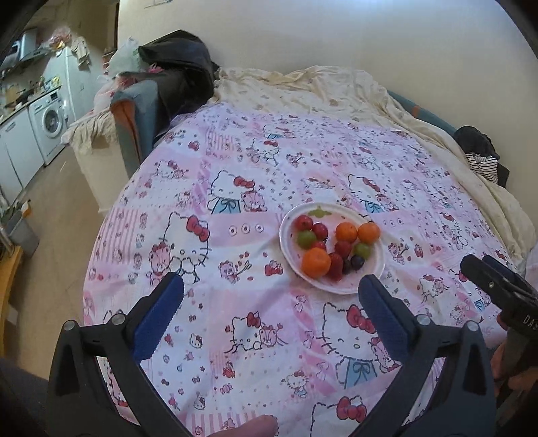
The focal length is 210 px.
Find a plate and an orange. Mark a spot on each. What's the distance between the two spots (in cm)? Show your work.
Plate: at (331, 214), depth: about 40.4 cm
Orange: at (316, 261), depth: about 28.5 cm
Gap across the image: about 8.9 cm
Depth gap = 40.4 - 28.5 = 11.9 cm
Total distance = sqrt(gap across the image^2 + depth gap^2) = sqrt(8.9^2 + 11.9^2) = 14.9 cm
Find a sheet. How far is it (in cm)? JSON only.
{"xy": [335, 91], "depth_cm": 117.1}
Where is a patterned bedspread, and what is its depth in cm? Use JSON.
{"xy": [255, 342], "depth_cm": 22.1}
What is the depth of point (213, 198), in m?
0.37
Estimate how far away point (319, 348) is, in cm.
22.1
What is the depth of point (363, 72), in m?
1.20
